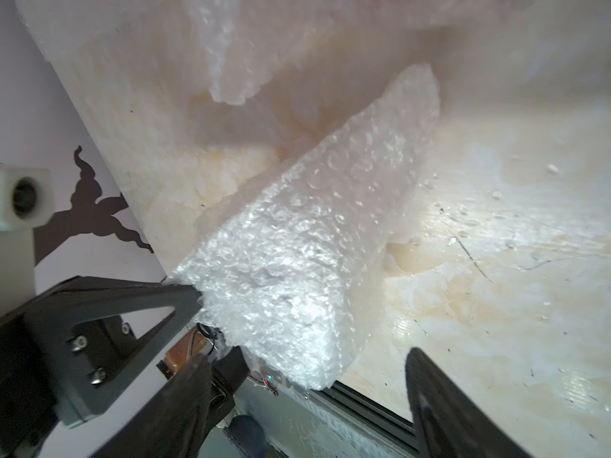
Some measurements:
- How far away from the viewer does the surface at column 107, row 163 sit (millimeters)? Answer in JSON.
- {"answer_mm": 488}
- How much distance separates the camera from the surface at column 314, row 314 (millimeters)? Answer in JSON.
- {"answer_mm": 132}
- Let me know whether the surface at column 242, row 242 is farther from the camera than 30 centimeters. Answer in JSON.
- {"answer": false}
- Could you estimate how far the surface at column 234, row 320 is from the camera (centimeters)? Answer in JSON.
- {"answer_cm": 16.5}
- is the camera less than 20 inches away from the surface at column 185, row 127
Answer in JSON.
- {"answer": true}
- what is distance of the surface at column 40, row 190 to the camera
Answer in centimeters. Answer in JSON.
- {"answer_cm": 15.5}
